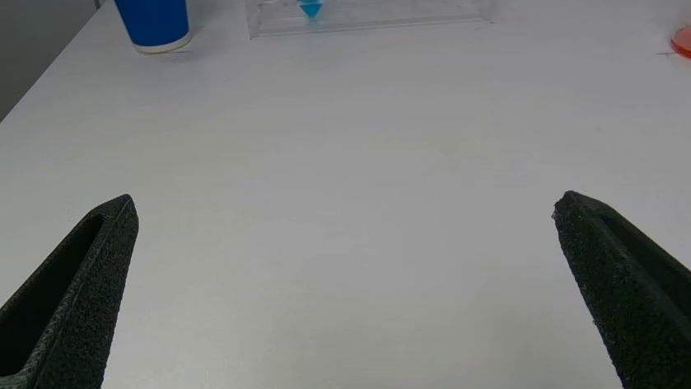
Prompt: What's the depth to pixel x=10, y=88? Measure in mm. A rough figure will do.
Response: ~800 mm

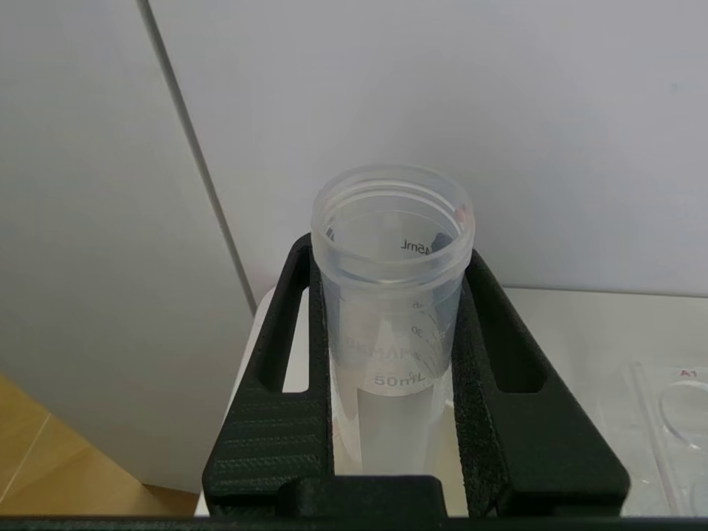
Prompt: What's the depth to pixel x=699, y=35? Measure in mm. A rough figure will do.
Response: ~206 mm

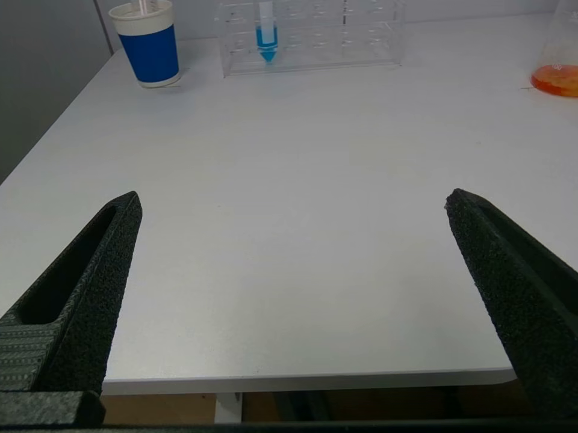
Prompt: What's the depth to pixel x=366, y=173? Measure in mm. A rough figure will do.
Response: ~346 mm

